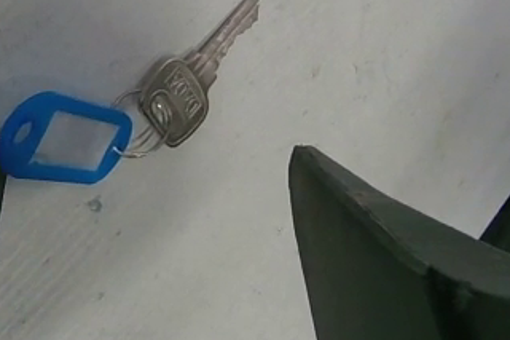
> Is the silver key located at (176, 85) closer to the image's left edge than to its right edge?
yes
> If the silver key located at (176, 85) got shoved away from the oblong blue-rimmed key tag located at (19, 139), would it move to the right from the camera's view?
yes
